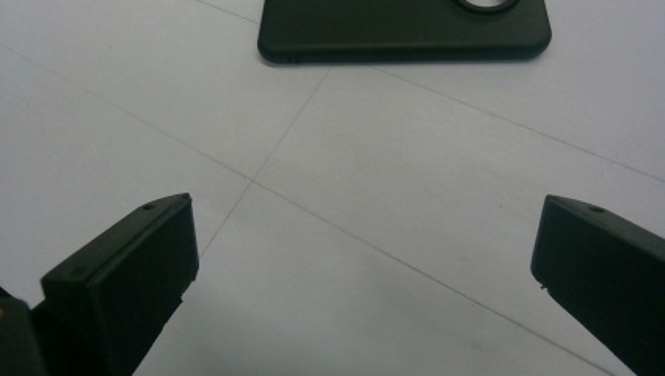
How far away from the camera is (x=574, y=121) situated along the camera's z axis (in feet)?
0.569

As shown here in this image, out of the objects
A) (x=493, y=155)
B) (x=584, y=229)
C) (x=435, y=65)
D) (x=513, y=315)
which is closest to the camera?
(x=584, y=229)

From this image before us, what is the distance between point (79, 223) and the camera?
18.1cm

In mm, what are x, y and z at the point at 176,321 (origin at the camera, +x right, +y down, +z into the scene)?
(-73, 62, 159)

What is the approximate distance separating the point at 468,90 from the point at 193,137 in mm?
155

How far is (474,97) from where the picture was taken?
184 mm

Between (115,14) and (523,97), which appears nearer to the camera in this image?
(523,97)

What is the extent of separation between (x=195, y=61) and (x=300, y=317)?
165mm

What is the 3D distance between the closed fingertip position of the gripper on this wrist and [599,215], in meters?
0.063

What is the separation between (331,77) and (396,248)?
0.342 ft

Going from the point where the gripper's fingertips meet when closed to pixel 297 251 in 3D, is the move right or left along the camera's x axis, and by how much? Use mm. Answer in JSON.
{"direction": "left", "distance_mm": 25}

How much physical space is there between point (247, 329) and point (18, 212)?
14.8cm

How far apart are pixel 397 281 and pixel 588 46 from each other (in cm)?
17.0

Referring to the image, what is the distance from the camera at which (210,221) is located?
0.174 metres

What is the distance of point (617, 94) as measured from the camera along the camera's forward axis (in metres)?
0.176

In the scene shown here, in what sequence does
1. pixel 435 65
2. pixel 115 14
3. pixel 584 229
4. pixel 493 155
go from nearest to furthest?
1. pixel 584 229
2. pixel 493 155
3. pixel 435 65
4. pixel 115 14

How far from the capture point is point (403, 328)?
14.9cm

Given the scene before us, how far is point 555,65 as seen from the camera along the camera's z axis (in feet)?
0.611

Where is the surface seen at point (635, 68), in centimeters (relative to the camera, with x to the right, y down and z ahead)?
(16.3, -6.5, 18.1)

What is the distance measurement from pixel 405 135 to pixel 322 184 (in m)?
0.051

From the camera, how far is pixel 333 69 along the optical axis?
0.654 ft

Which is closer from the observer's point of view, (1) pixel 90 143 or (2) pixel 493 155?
(2) pixel 493 155

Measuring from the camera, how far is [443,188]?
16.8 cm

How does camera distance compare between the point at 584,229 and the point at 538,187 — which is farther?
the point at 538,187

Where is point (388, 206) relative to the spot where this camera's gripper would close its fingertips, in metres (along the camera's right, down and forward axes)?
(0.019, 0.000, 0.056)

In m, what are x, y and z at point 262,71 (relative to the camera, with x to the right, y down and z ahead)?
(-0.041, -0.071, 0.204)

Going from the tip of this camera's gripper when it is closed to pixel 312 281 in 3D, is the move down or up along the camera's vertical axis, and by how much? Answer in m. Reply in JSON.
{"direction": "down", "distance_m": 0.035}
